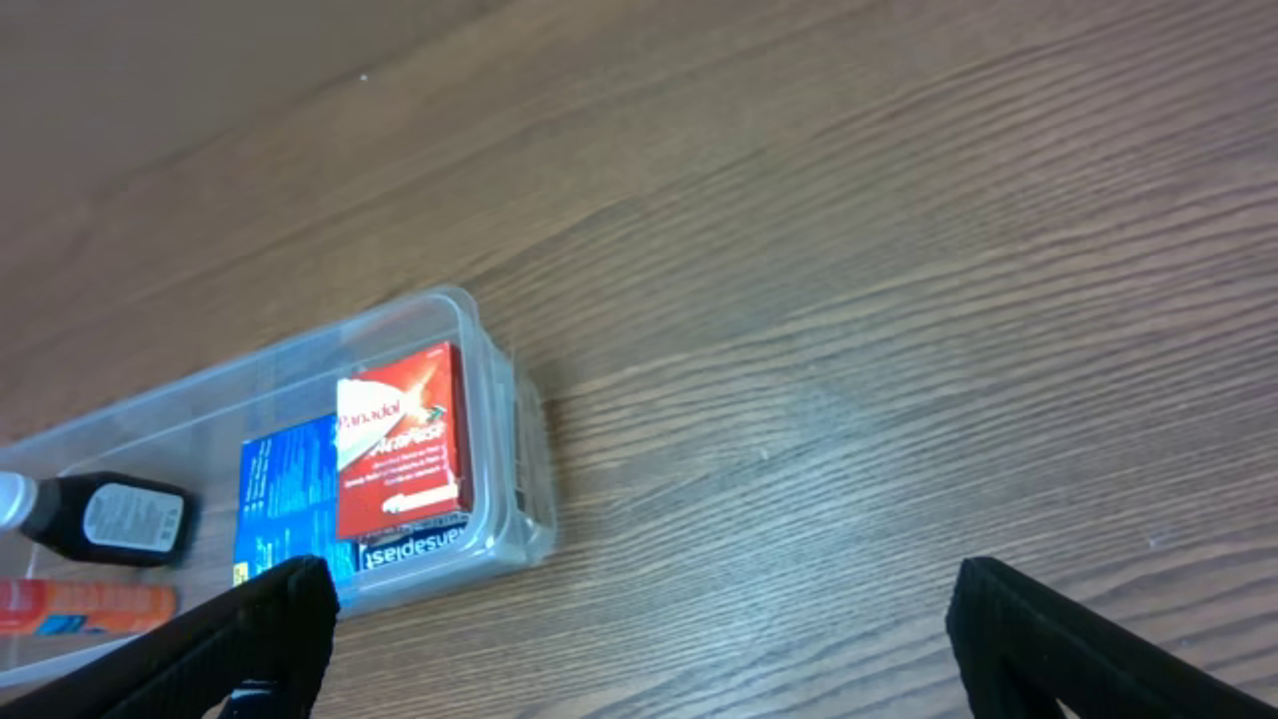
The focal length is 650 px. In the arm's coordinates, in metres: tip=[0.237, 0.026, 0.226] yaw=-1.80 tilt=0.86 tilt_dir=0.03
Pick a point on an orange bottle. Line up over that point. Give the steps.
Orange bottle: at (46, 608)
Spot straight below the gripper: (774, 618)
Offset right in the image ≈ -0.380 m
Offset up in the image ≈ 0.001 m
Image right, in the arm's axes = (cos(yaw), sin(yaw)) = (cos(-1.80), sin(-1.80)) = (-0.227, -0.974)
Image up, in the arm's axes = (-sin(yaw), cos(yaw)) = (0.974, -0.227)
Move = offset right × image right + offset up × image up = -0.380 × (-0.227, -0.974) + 0.001 × (0.974, -0.227) = (0.087, 0.370) m
New position = tip + move = (0.237, 0.026) + (0.087, 0.370) = (0.324, 0.396) m
Length of the move = √(0.087² + 0.370²) = 0.380 m
Lined up already (within 0.02 m)? 0.380 ≥ 0.02, so no
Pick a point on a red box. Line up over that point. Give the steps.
Red box: at (402, 436)
Spot straight below the gripper: (774, 618)
Offset right in the image ≈ -0.167 m
Offset up in the image ≈ 0.081 m
Image right, in the arm's axes = (cos(yaw), sin(yaw)) = (cos(-1.80), sin(-1.80)) = (-0.227, -0.974)
Image up, in the arm's axes = (-sin(yaw), cos(yaw)) = (0.974, -0.227)
Move = offset right × image right + offset up × image up = -0.167 × (-0.227, -0.974) + 0.081 × (0.974, -0.227) = (0.117, 0.144) m
New position = tip + move = (0.237, 0.026) + (0.117, 0.144) = (0.354, 0.170) m
Length of the move = √(0.117² + 0.144²) = 0.186 m
Lined up already (within 0.02 m)? 0.186 ≥ 0.02, so no
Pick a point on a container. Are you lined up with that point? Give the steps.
Container: at (166, 438)
Spot straight below the gripper: (774, 618)
Offset right in the image ≈ -0.347 m
Offset up in the image ≈ 0.097 m
Image right, in the arm's axes = (cos(yaw), sin(yaw)) = (cos(-1.80), sin(-1.80)) = (-0.227, -0.974)
Image up, in the arm's axes = (-sin(yaw), cos(yaw)) = (0.974, -0.227)
Move = offset right × image right + offset up × image up = -0.347 × (-0.227, -0.974) + 0.097 × (0.974, -0.227) = (0.173, 0.316) m
New position = tip + move = (0.237, 0.026) + (0.173, 0.316) = (0.410, 0.342) m
Length of the move = √(0.173² + 0.316²) = 0.360 m
Lined up (within 0.02 m)? 0.360 ≥ 0.02, so no
